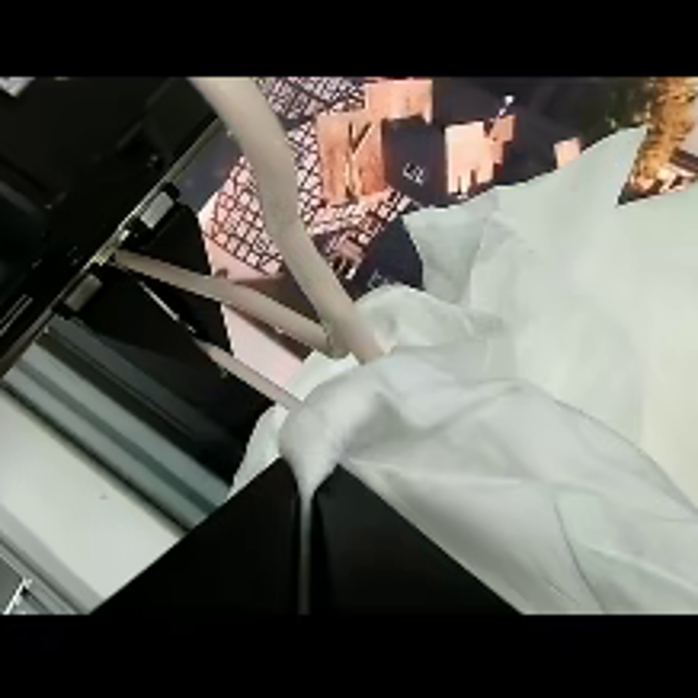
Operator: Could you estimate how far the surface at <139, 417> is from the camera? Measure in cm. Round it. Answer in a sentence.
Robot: In this image, the depth of the surface at <139, 417> is roughly 49 centimetres.
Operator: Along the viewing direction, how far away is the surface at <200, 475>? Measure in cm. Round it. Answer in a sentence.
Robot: The camera is separated from the surface at <200, 475> by 46 centimetres.
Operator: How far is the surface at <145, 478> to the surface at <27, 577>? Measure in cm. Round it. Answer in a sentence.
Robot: distance from the surface at <145, 478> to the surface at <27, 577> is roughly 11 centimetres
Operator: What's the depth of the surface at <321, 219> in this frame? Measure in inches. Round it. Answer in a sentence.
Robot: Seen from the camera, the surface at <321, 219> lies at a depth of 18 inches.
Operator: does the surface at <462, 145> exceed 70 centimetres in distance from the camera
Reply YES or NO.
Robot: NO
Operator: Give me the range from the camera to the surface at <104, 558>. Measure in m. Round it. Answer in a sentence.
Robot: The surface at <104, 558> is at a depth of 0.48 metres.
